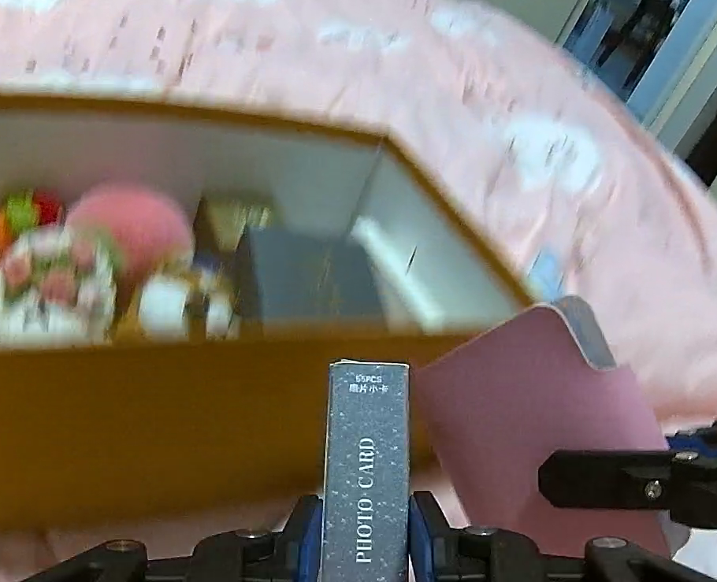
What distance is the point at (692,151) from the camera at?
Roughly 204.9 cm from the viewpoint.
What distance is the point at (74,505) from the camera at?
Roughly 21.7 cm from the viewpoint.
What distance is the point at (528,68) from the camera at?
Roughly 100.2 cm from the viewpoint.
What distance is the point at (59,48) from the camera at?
Roughly 56.6 cm from the viewpoint.
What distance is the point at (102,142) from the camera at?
Roughly 33.4 cm from the viewpoint.
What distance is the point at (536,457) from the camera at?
Roughly 17.7 cm from the viewpoint.
